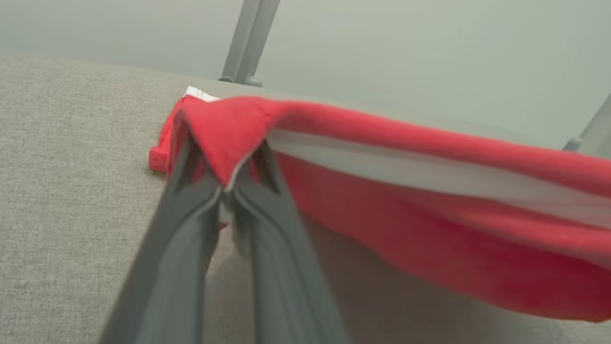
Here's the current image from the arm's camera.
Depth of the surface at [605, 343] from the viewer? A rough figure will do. It's roughly 0.37 m from the lens.
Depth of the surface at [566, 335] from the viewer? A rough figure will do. It's roughly 0.36 m from the lens.
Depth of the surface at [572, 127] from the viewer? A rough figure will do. It's roughly 1.33 m from the lens.
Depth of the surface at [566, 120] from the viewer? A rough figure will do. It's roughly 1.30 m from the lens.
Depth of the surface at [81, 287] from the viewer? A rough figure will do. It's roughly 0.22 m from the lens.
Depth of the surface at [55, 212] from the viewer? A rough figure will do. It's roughly 0.24 m from the lens.
